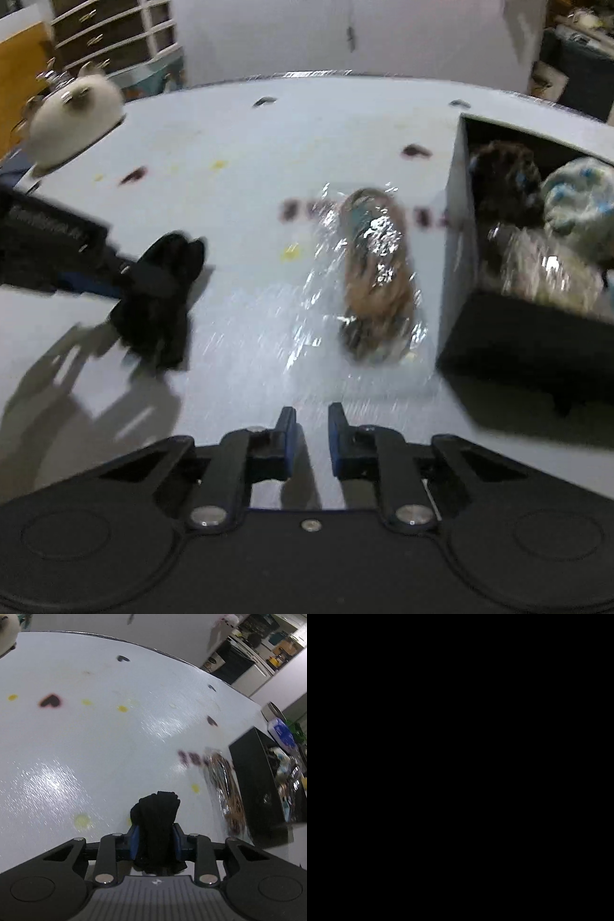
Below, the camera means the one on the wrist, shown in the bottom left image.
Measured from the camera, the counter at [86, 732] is 19.4 cm away.
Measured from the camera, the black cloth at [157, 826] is 13.6 cm away.
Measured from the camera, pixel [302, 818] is 28.5 cm away.
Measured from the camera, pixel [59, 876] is 5.2 cm away.
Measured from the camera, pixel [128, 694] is 26.0 cm away.
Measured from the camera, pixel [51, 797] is 14.3 cm away.
